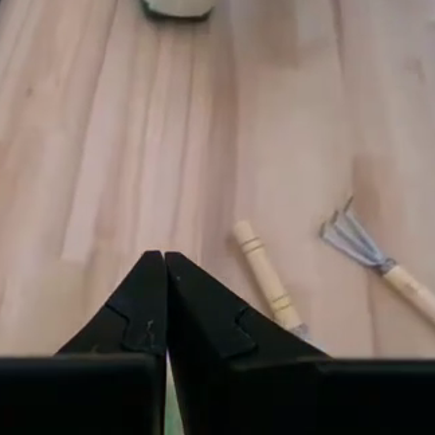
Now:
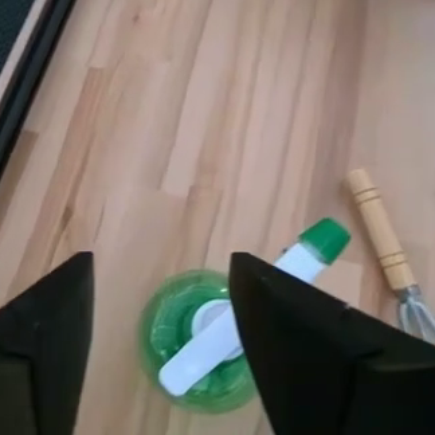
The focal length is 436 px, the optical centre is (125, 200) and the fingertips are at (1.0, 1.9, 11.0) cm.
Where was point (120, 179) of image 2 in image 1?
[19, 251]
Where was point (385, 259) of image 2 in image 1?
[275, 303]
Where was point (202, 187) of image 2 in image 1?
[100, 252]
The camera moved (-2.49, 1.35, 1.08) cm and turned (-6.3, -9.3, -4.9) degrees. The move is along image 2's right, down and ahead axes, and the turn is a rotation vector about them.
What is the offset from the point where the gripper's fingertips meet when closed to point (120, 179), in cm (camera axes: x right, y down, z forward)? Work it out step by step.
In image 1: (19, 251)
Lens distortion: small
Corrected for the turn = (19, 251) rotated by (6.3, 9.3, 4.9) degrees = (90, 196)
Parallax in x = 90 − 120 = -30 px
Pixels from centre = 90 − 125 = -35 px
Depth = (focal length × move right − pixels from centre × move ahead) ÷ parallax = (436 × (-2.49) − (-35) × 1.08) ÷ (-30) = (-1085.64 − (-37.8)) ÷ (-30) = -1047.84 ÷ (-30) = 34.9 cm
Right of the camera = (x − centre x) × depth ÷ focal length = (120 − 125) × 34.9 ÷ 436 = -0.4 cm
Down from the camera = (y − centre y) × depth ÷ focal length = (179 − 200) × 34.9 ÷ 436 = -1.7 cm
Offset = (right, down, depth) − fingertips = (-0.4, -1.7, 34.9) − (1.0, 1.9, 11.0) = (-1.4, -3.6, 23.9) cm
Between the fingers? no
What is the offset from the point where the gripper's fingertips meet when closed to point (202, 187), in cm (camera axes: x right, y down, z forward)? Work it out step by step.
In image 1: (100, 252)
Lens distortion: small
Corrected for the turn = (100, 252) rotated by (6.3, 9.3, 4.9) degrees = (169, 205)
Parallax in x = 169 − 202 = -33 px
Pixels from centre = 169 − 125 = 44 px
Depth = (focal length × move right − pixels from centre × move ahead) ÷ parallax = (436 × (-2.49) − 44 × 1.08) ÷ (-33) = (-1085.64 − 47.52) ÷ (-33) = -1133.16 ÷ (-33) = 34.3 cm
Right of the camera = (x − centre x) × depth ÷ focal length = (202 − 125) × 34.3 ÷ 436 = 6.1 cm
Down from the camera = (y − centre y) × depth ÷ focal length = (187 − 200) × 34.3 ÷ 436 = -1.0 cm
Offset = (right, down, depth) − fingertips = (6.1, -1.0, 34.3) − (1.0, 1.9, 11.0) = (5.1, -2.9, 23.3) cm
Between the fingers? no
